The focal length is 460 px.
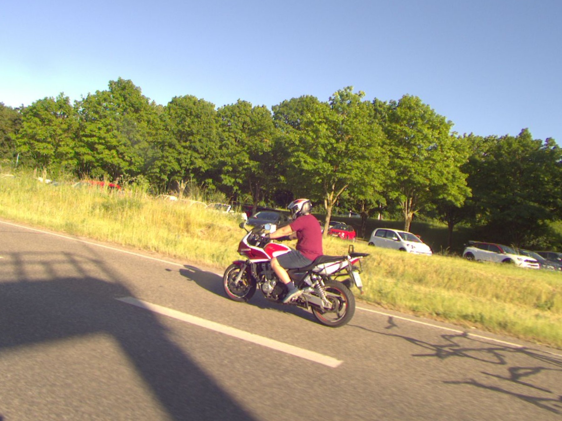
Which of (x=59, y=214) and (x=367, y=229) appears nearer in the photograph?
(x=59, y=214)

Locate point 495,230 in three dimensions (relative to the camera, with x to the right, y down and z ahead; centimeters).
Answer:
(2277, 207, 5183)

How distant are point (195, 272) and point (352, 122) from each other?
26.1 m

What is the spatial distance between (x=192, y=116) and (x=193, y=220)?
3055 centimetres

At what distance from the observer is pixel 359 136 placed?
119 feet

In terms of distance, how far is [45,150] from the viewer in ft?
162

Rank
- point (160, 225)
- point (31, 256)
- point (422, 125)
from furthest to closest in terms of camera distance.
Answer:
point (422, 125)
point (160, 225)
point (31, 256)

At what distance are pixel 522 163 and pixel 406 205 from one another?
50.2ft

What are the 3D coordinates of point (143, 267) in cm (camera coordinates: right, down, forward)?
(-275, 110, 900)

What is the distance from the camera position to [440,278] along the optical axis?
12.5m

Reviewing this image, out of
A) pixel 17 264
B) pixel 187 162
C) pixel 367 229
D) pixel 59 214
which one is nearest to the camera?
pixel 17 264

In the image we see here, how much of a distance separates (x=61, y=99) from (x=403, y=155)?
37.6 metres

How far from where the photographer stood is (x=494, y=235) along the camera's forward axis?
5125cm

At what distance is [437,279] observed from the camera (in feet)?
41.0

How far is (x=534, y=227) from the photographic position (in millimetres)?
44222

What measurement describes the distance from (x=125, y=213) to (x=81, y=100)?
42.7m

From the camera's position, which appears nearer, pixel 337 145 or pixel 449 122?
pixel 337 145

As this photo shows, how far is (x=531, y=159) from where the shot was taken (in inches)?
1769

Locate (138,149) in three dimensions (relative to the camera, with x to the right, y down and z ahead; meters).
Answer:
(-14.92, -6.14, 46.82)

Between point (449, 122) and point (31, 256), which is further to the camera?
point (449, 122)

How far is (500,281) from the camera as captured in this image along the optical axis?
12449mm

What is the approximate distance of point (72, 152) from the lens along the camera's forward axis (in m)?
49.5

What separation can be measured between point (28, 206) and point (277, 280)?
1297 centimetres
